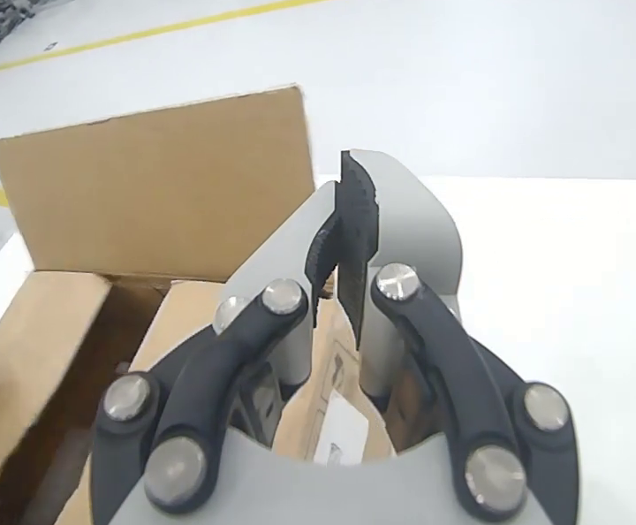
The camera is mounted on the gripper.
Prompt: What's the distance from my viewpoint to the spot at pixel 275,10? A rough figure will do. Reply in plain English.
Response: The spot at pixel 275,10 has a depth from the camera of 219 centimetres.

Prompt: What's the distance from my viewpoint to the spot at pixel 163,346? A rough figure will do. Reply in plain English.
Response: The spot at pixel 163,346 has a depth from the camera of 29 centimetres.

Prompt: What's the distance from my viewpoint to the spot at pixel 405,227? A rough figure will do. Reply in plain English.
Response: The spot at pixel 405,227 has a depth from the camera of 10 centimetres.

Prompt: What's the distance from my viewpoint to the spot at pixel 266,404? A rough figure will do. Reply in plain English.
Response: The spot at pixel 266,404 has a depth from the camera of 9 centimetres.

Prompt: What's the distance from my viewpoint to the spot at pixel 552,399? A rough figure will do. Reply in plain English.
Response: The spot at pixel 552,399 has a depth from the camera of 7 centimetres.

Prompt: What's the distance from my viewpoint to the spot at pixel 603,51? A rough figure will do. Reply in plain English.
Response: The spot at pixel 603,51 has a depth from the camera of 120 centimetres.

